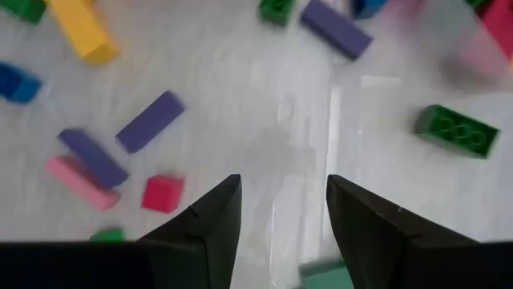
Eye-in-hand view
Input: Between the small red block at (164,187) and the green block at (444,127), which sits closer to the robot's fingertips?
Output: the small red block
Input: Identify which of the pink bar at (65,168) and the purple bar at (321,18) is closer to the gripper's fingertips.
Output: the purple bar
